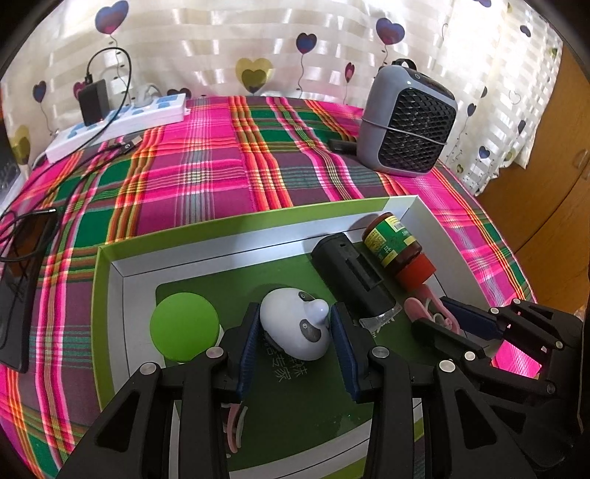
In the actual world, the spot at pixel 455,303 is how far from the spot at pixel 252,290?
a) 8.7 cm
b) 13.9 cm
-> b
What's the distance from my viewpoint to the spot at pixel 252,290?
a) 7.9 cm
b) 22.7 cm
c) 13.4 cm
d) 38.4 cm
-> c
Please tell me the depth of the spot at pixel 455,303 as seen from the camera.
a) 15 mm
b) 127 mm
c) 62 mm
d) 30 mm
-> b
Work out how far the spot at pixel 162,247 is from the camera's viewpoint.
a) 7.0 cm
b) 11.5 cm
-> b
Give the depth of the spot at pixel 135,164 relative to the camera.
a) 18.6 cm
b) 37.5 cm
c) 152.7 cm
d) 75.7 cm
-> a
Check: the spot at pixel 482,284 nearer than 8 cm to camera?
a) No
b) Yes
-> a
